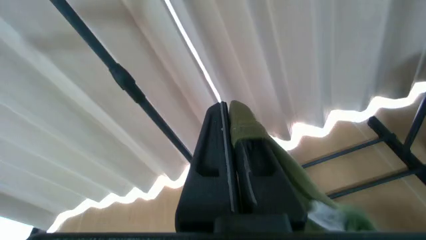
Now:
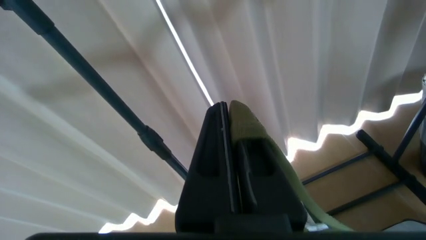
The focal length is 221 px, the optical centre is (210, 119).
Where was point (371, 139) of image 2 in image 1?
[383, 127]
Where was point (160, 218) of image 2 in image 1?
[160, 195]
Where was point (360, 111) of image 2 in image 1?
[374, 97]
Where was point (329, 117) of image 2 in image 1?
[337, 102]
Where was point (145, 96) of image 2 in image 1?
[138, 57]
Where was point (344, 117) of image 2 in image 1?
[354, 102]
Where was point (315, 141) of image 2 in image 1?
[321, 126]
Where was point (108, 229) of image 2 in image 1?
[111, 200]
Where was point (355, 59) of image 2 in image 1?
[363, 31]
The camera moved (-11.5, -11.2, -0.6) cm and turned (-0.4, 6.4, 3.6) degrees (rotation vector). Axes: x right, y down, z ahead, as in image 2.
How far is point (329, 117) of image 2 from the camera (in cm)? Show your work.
In image 1: (337, 102)
Lens distortion: small
Without the rotation = (337, 102) rotated by (0.4, -6.4, -3.6) degrees = (305, 95)
Shift in x = 305 - 329 = -24 px
Pixels from centre = 305 - 210 = 95 px
Depth = (focal length * move right - pixels from centre * move ahead) / shift = (221 * (-11.5) - 95 * (-0.6)) / (-24) = (-2541.5 - (-57)) / (-24) = -2484.5 / (-24) = 103.5 cm
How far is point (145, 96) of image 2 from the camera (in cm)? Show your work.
In image 1: (138, 57)
Lens distortion: small
Without the rotation = (138, 57) rotated by (0.4, -6.4, -3.6) degrees = (105, 58)
Shift in x = 105 - 145 = -40 px
Pixels from centre = 105 - 210 = -105 px
Depth = (focal length * move right - pixels from centre * move ahead) / shift = (221 * (-11.5) - (-105) * (-0.6)) / (-40) = (-2541.5 - 63) / (-40) = -2604.5 / (-40) = 65.1 cm
